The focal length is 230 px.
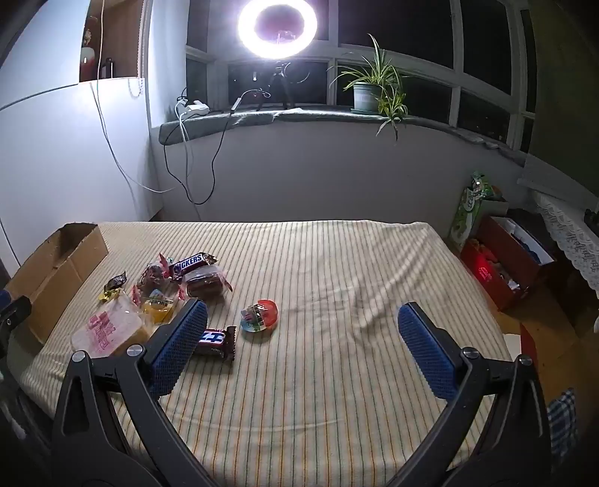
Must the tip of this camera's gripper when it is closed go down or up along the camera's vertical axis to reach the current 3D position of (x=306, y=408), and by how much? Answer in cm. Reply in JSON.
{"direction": "down", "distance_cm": 11.9}

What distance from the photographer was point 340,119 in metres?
0.63

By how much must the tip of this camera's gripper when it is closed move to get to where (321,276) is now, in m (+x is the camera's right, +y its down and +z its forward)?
(0.028, 0.019, 0.189)

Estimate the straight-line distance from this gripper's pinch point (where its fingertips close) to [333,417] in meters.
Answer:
0.13

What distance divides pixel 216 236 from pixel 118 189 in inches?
17.76

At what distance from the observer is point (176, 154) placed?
681 mm

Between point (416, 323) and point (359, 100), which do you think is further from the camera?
point (359, 100)

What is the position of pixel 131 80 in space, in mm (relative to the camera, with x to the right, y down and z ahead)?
(-548, -506, 463)

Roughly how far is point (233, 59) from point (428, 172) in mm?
1280

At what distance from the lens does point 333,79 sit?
3.814 ft

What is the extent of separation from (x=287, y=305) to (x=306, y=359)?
79 mm

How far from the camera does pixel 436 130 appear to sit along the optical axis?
2.044ft

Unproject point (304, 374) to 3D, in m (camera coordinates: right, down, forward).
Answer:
(0.004, 0.135, 0.197)

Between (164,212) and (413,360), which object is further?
(164,212)

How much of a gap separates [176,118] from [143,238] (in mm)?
682

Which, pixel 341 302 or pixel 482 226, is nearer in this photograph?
pixel 341 302

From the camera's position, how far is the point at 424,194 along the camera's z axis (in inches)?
29.67

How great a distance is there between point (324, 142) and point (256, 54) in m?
0.43

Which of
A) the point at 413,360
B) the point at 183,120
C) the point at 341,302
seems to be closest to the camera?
the point at 413,360

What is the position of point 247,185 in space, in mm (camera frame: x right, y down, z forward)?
(-178, -169, 750)

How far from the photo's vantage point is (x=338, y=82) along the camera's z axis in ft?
3.86

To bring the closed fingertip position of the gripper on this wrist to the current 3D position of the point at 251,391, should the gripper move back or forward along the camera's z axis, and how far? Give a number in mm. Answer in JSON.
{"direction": "forward", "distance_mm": 50}

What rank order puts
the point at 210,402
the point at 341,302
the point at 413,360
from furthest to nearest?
the point at 341,302
the point at 413,360
the point at 210,402

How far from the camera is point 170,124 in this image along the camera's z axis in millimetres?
627

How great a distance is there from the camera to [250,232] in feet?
1.35

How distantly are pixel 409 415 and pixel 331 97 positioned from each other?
1488mm

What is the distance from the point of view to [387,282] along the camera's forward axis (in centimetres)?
30.4
